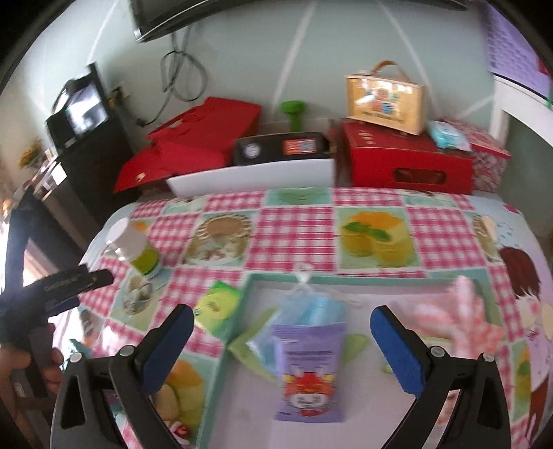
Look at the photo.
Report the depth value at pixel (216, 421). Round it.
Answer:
16 cm
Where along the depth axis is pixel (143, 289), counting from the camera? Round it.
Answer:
30 cm
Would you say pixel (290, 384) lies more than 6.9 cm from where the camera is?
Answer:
yes
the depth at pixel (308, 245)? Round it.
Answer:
29 cm
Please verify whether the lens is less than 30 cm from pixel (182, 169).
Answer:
no
